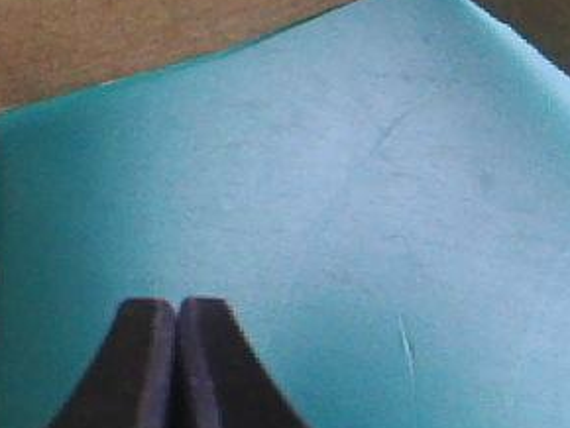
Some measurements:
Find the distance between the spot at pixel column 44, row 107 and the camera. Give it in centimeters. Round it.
22 cm
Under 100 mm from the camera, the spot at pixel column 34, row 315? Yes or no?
No
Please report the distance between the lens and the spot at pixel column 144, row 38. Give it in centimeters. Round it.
21 cm
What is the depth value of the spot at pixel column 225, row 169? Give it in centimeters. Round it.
22 cm
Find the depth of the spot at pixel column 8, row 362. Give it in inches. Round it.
9 in
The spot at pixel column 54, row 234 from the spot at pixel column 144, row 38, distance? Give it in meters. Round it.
0.05 m
